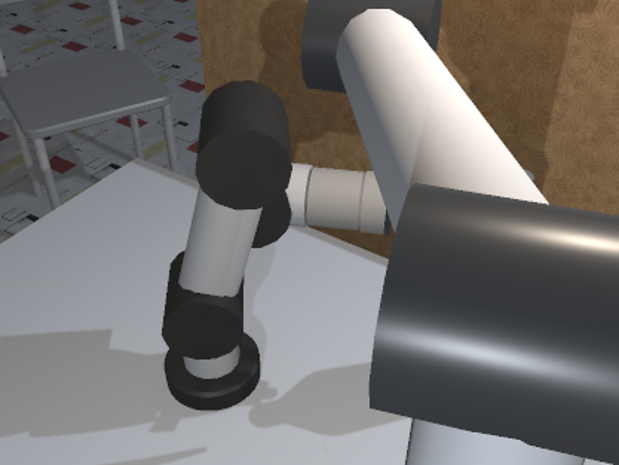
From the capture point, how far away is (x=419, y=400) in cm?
22.5

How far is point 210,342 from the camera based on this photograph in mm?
843

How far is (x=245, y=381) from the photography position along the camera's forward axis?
2.968 feet

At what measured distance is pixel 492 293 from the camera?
21.0cm

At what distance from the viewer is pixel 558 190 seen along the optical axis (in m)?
1.15

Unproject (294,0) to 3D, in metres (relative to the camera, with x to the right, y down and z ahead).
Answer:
(-0.025, -0.400, 1.249)

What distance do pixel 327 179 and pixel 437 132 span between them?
0.49m

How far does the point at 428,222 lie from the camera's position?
0.737 ft

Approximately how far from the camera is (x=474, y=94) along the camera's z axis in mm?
1147

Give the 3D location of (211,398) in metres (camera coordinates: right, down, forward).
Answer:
(-0.120, 0.204, 0.890)

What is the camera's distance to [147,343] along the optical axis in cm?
99.9

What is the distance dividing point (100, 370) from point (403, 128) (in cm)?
74.3

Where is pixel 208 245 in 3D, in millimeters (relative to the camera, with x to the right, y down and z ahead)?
(-108, 14, 777)

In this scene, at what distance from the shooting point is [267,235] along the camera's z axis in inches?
32.25
